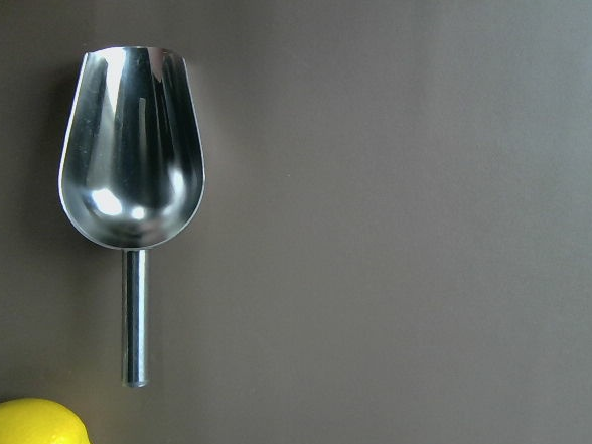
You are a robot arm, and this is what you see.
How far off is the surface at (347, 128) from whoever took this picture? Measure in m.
0.363

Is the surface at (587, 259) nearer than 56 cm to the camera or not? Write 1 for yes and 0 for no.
1

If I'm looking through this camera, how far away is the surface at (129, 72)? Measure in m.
0.337

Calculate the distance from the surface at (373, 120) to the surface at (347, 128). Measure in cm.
2.1

